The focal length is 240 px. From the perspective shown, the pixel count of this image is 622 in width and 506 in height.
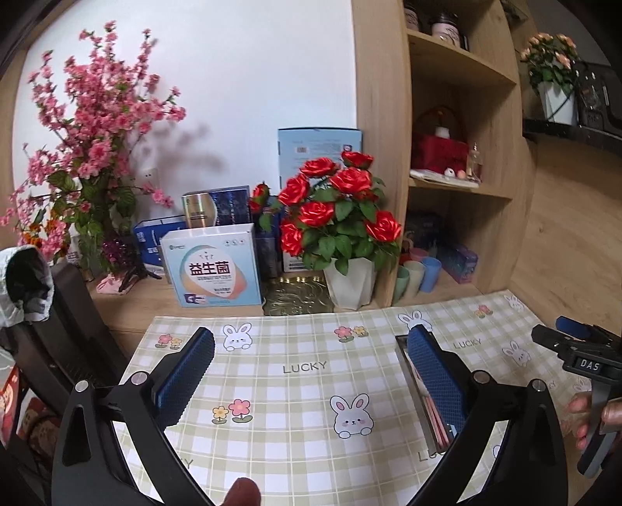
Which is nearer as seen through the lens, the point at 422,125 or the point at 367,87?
the point at 367,87

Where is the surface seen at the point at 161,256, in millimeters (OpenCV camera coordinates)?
(-583, -9, 817)

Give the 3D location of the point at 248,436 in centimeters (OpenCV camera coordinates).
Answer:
(-10.5, 30.7, 32.0)

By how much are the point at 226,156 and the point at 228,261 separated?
40.8 centimetres

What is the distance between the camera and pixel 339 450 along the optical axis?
11.76 inches

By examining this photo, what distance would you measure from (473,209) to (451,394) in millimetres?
905

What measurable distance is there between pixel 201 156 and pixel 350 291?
27.53 inches

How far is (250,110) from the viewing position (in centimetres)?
70.6

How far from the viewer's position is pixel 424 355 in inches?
3.63

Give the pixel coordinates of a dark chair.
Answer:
[58, 331]

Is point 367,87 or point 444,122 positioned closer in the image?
point 367,87

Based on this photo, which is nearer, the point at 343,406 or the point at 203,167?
the point at 343,406

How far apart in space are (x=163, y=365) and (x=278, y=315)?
60.2 cm

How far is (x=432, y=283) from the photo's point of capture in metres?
0.720

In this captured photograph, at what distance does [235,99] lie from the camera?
68.0 cm

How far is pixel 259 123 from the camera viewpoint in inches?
28.82

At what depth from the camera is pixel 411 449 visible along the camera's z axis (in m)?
0.281

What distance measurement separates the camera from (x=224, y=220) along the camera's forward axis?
0.695 metres

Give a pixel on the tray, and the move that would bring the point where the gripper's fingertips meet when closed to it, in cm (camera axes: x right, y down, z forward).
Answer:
(422, 405), offset (19.6, 21.9, 19.4)
